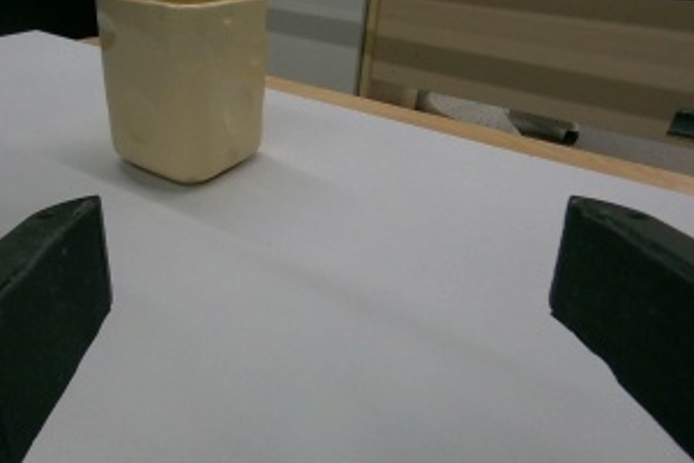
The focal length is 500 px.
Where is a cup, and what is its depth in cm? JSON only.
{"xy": [183, 28], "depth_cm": 26.2}
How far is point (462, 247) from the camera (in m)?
0.27
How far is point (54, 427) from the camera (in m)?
0.17
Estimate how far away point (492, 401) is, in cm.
18.6
